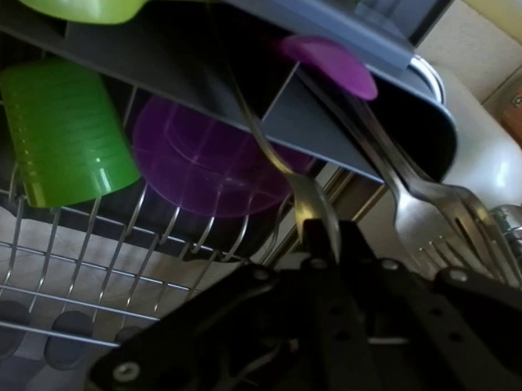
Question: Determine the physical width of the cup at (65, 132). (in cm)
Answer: Close to 6.6 cm.

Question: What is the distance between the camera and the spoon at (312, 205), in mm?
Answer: Its depth is about 168 mm.

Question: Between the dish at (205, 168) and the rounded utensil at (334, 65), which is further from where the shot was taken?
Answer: I'd go with the dish.

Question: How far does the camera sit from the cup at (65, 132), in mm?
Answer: It's 250 mm away.

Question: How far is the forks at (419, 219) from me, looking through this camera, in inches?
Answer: Somewhere near 8.9 in.

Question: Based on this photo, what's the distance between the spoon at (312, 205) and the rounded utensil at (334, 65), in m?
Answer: Around 0.055 m, point to point.

